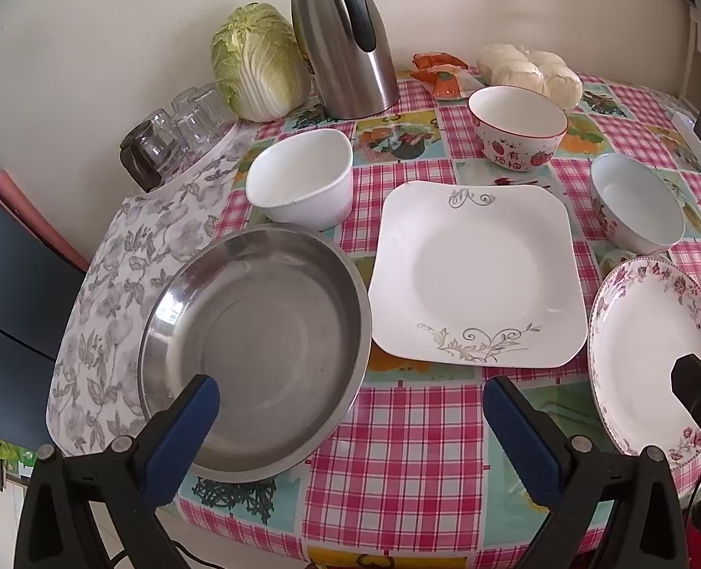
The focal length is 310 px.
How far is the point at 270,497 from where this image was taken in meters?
0.187

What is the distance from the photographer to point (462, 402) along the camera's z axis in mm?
200

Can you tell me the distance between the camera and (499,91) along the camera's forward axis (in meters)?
0.287

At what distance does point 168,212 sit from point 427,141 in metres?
0.401

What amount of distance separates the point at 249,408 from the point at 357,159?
0.298m

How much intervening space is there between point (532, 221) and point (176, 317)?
36.0 cm

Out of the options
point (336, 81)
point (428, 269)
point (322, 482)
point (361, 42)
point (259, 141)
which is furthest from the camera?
point (259, 141)

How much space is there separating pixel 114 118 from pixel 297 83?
22.45 inches

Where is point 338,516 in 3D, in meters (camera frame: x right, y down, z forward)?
(-0.008, 0.160, 0.172)

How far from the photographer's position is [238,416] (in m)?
0.236

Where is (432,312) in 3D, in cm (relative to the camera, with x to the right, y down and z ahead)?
(6.4, 2.1, 23.5)

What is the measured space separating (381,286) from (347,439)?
4.64 inches

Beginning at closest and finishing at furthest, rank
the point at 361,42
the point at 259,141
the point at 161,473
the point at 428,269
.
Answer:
the point at 161,473 → the point at 428,269 → the point at 361,42 → the point at 259,141

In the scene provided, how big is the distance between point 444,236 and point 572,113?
1.087ft

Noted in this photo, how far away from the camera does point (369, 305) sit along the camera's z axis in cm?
22.3

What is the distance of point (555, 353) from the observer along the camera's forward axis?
0.567ft

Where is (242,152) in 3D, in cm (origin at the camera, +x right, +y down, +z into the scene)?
(-17.4, -21.5, 45.2)

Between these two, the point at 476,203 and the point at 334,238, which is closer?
the point at 476,203

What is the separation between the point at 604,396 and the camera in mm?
162

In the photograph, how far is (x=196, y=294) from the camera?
0.997 ft

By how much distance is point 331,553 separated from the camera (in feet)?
0.516
